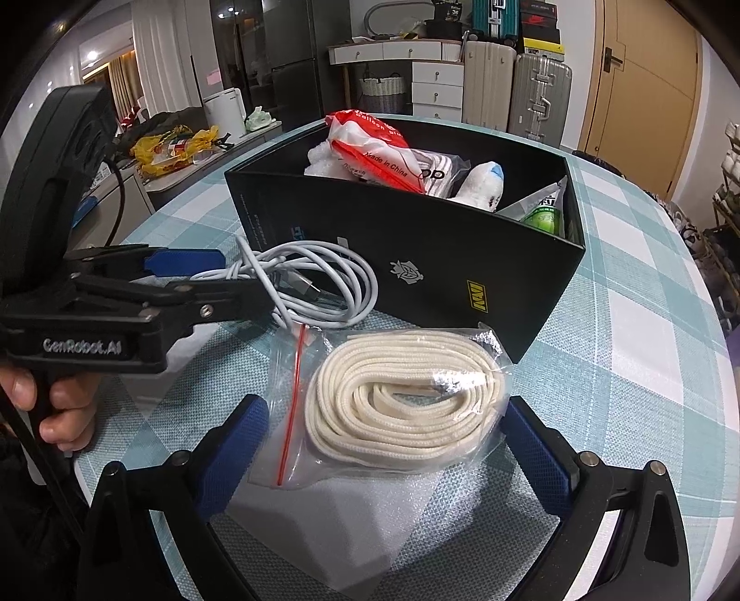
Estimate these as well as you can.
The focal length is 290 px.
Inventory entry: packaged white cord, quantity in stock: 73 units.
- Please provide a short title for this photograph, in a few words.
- Gripper at a Checkered Table
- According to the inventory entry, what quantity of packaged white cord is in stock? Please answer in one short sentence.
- The quantity in stock is 73 units.
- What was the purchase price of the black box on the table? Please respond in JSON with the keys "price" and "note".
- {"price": null, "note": "The purchase price cannot be determined from the photo."}
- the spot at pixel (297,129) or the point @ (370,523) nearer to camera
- Closer: the point @ (370,523)
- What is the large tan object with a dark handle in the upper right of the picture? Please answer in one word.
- Door
